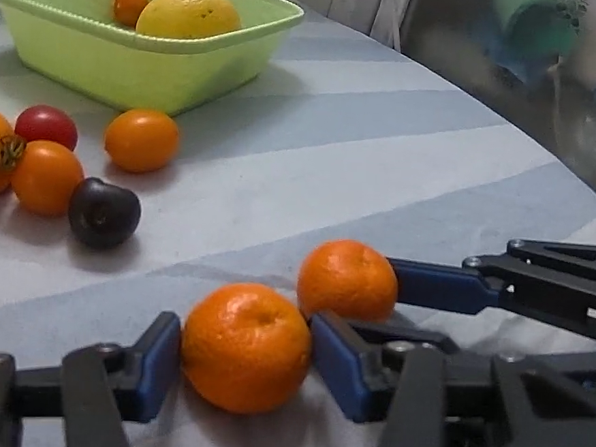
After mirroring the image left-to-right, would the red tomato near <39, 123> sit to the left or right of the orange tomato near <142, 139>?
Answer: right
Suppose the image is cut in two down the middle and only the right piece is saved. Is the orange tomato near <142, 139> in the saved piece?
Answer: no
